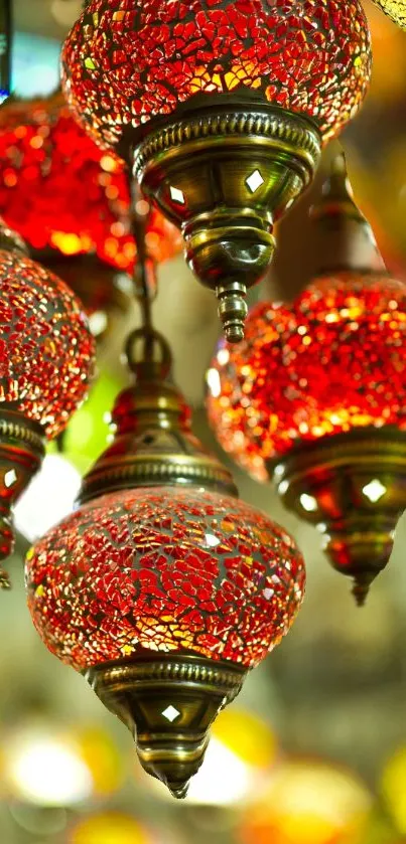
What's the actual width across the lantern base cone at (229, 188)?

About 0.09 meters across.

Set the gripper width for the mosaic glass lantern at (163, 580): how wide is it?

0.16 meters

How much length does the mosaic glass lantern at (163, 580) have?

Roughly 0.28 meters.

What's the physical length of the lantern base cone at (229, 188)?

Roughly 0.13 meters at its longest.

